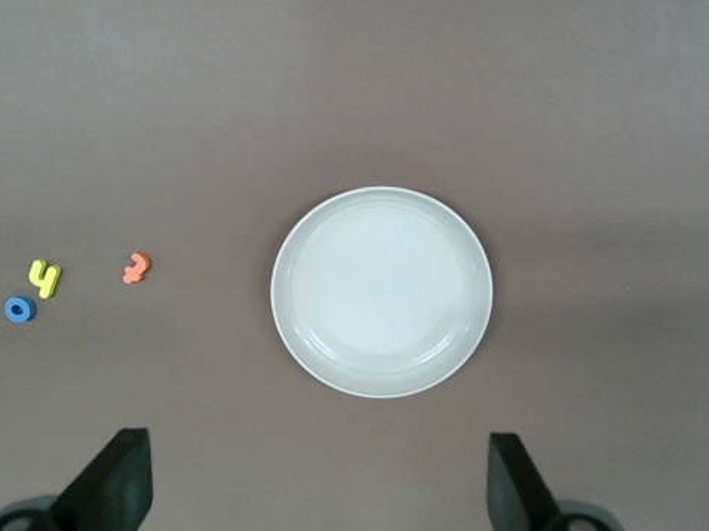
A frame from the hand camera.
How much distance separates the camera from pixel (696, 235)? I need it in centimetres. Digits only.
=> 51.3
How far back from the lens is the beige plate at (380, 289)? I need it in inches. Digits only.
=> 21.1
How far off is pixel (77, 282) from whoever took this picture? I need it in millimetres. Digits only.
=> 552
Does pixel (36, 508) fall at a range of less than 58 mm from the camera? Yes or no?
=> no
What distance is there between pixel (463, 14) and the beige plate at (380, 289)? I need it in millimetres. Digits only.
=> 253
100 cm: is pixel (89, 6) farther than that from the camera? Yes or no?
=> no
